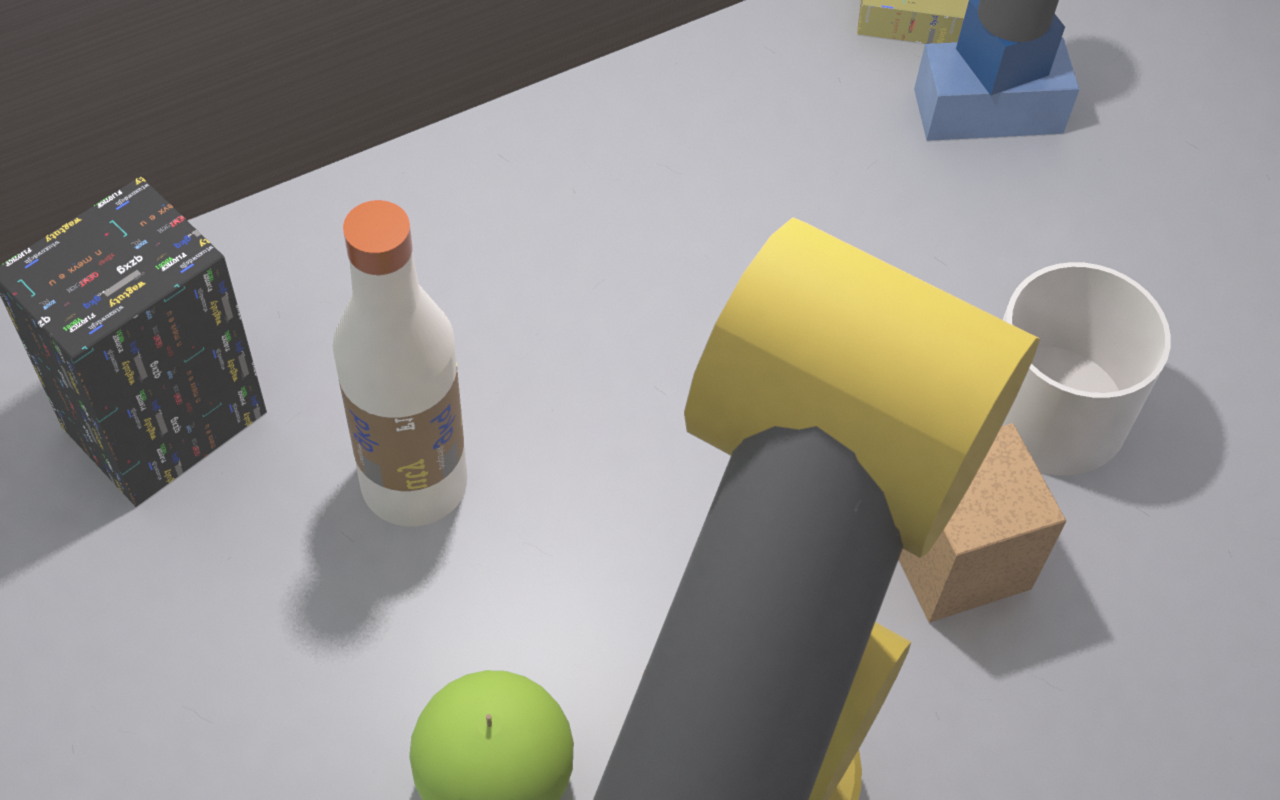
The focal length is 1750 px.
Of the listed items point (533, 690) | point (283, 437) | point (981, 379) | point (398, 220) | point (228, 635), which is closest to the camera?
point (981, 379)

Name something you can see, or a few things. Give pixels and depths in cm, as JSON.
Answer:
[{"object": "box", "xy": [989, 535], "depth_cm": 88.5}]

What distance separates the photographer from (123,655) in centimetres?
92.0

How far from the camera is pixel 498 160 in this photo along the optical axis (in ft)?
3.638

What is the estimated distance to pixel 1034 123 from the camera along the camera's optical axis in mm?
1125

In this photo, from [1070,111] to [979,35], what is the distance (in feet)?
0.281

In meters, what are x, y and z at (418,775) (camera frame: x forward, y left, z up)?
(0.839, 0.106, -0.180)

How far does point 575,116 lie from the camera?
1.131m

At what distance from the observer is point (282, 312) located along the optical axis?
1.040 metres

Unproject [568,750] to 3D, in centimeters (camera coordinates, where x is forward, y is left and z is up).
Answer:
(84.7, 3.5, -17.0)

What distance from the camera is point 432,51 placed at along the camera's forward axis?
153.1cm

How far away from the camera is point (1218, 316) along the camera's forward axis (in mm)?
1064

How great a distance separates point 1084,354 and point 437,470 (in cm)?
39.3

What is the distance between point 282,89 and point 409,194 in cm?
43.2

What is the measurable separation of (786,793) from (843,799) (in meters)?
0.321

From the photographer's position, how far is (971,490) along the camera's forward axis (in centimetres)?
89.9

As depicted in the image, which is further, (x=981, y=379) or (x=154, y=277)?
(x=154, y=277)

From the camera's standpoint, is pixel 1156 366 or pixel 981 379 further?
pixel 1156 366
